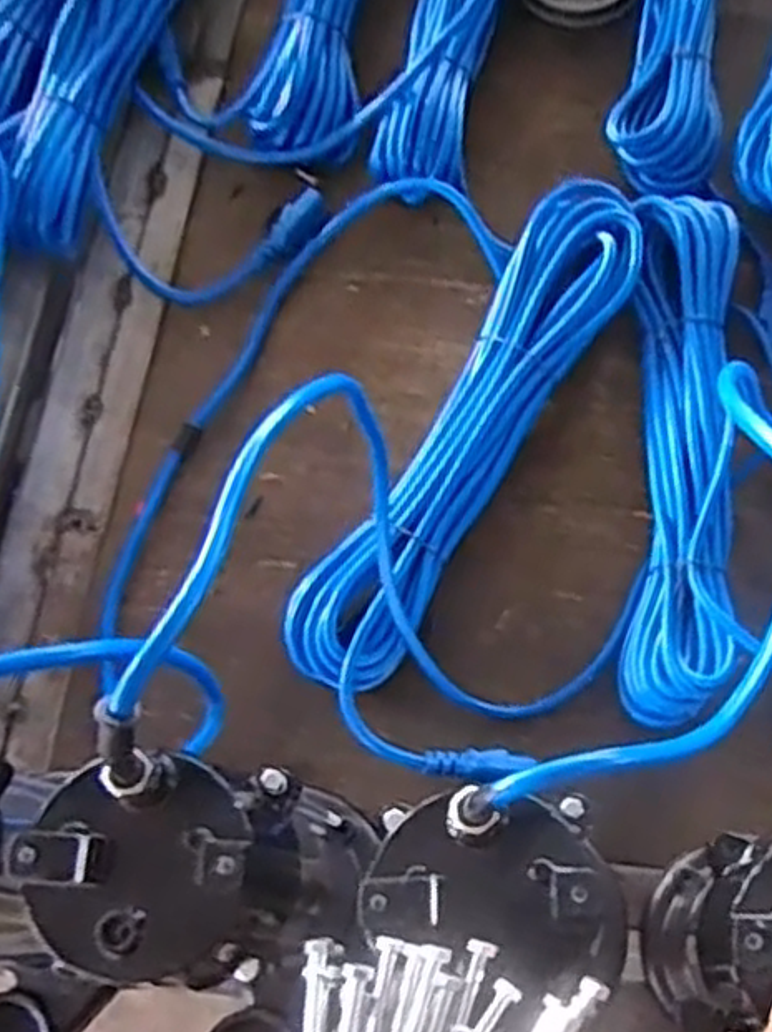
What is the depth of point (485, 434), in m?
0.620
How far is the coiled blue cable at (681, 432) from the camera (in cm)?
64.1
